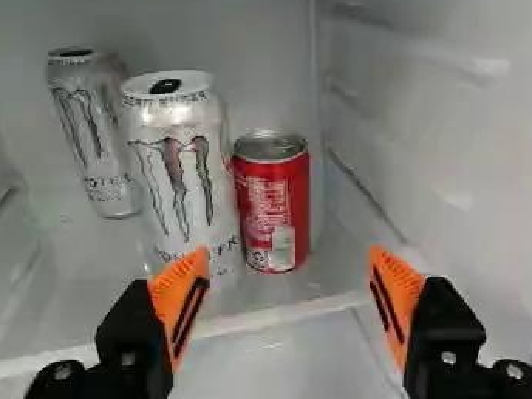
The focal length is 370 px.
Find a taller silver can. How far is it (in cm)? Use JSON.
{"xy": [183, 173], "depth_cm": 22.0}
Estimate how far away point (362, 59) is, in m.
0.347
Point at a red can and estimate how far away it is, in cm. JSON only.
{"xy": [274, 206], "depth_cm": 26.4}
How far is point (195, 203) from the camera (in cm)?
23.2
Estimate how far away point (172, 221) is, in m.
0.237
